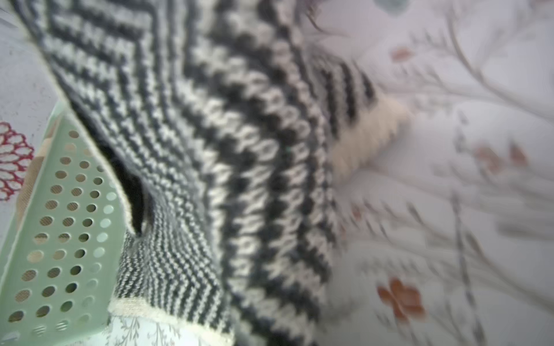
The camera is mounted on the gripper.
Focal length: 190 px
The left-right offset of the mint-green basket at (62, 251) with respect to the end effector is 214 millimetres to the left.
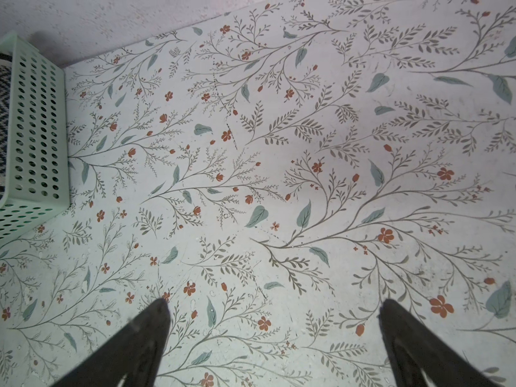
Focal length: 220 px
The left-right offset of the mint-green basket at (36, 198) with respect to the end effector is 360 millimetres to the left.
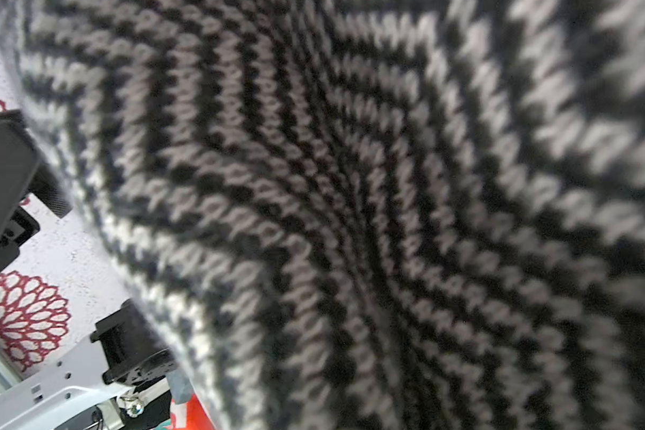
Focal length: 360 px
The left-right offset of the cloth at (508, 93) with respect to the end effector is 21 millimetres to the right.
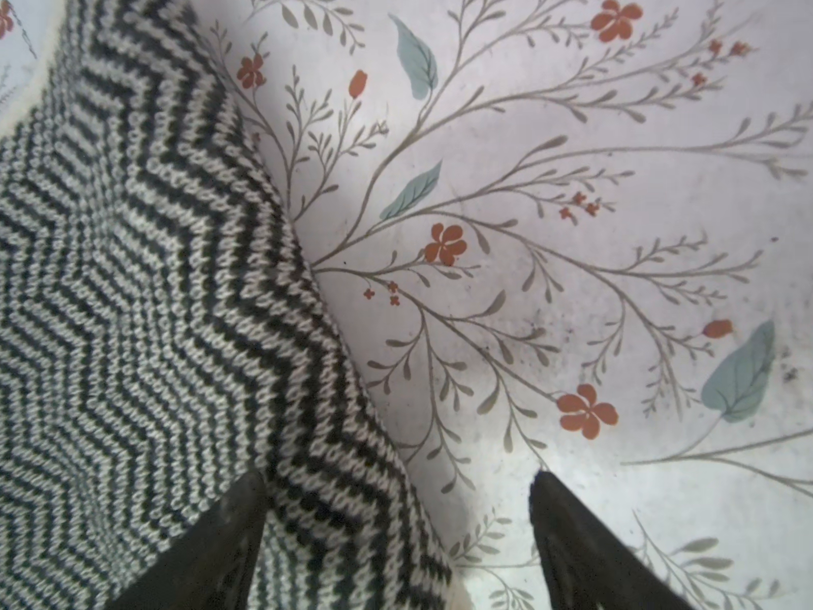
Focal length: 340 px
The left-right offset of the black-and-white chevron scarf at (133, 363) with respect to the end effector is 102 millimetres to the left.
